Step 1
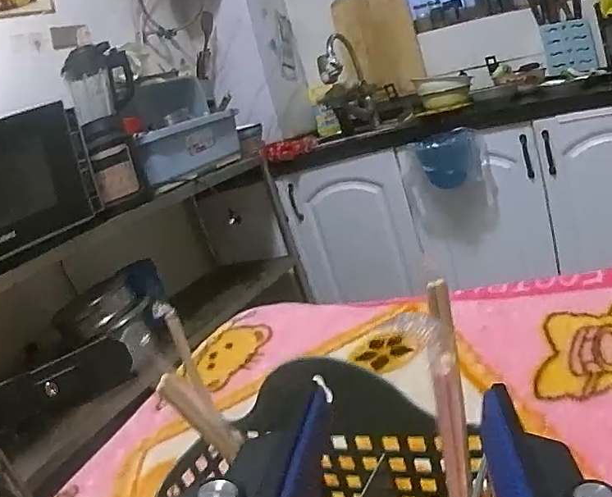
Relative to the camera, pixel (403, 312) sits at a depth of 65 cm.
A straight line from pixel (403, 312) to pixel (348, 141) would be 95 cm long.
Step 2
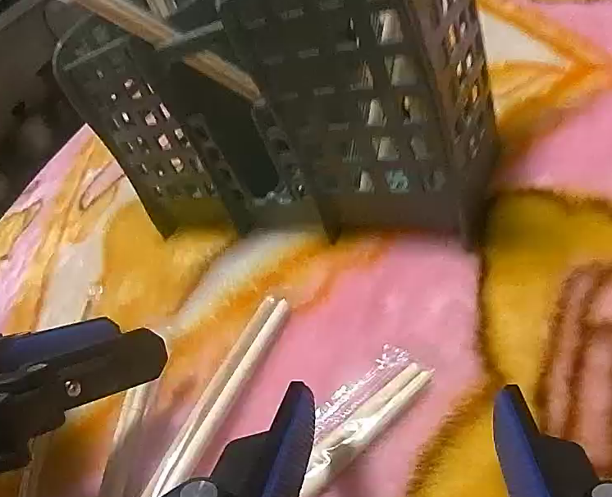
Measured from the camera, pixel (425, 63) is 13 cm away.
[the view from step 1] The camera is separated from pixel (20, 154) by 87 cm.
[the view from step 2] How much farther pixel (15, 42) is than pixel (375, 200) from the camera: 93 cm.
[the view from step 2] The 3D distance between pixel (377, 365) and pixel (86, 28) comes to 21 cm.
